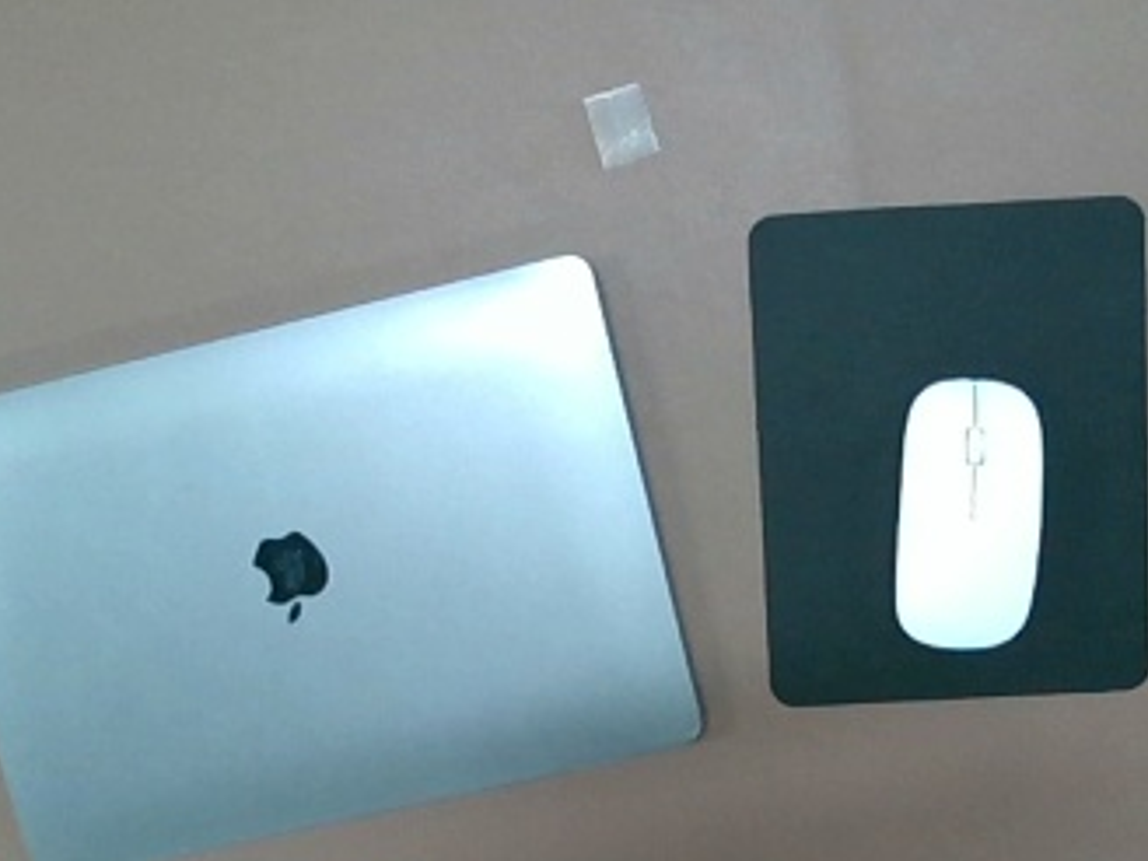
Input: After turning the image a quarter turn clockwise, would the silver laptop sit below or above the mouse?
Output: above
Input: In standard pixel coordinates, does the mouse have a smaller x-coordinate than the silver laptop?
Output: no
Input: Suppose the length of the silver laptop minus the length of the mouse came out below zero. Must something have gone wrong?
Output: yes
Input: To describe the silver laptop compared to the mouse in real life, which word is inaccurate, bigger or smaller?
Output: smaller
